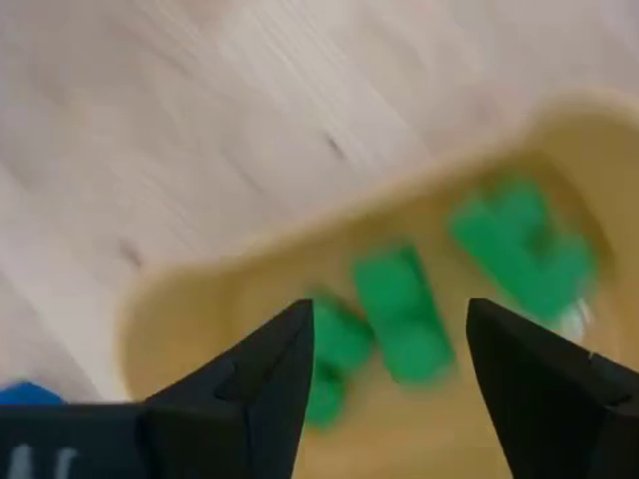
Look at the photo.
Question: Estimate the true distance between the spot at pixel (364,88) and the spot at pixel (309,47).
Answer: Around 3.6 cm

Question: Estimate the true distance between the spot at pixel (473,189) and the spot at pixel (589,434).
Answer: Around 15.5 cm

Question: Estimate the true distance between the spot at pixel (358,111) and the spot at pixel (453,405).
Answer: Around 14.9 cm

Question: Along the viewing direction, how far away is the spot at pixel (309,47)?
Answer: Around 21.8 cm

Question: Which one is deeper in the image, the spot at pixel (589,434) or the spot at pixel (120,285)?
Answer: The spot at pixel (120,285)

Question: Tell me the distance from the camera to the spot at pixel (358,111).
Answer: Around 21.2 cm

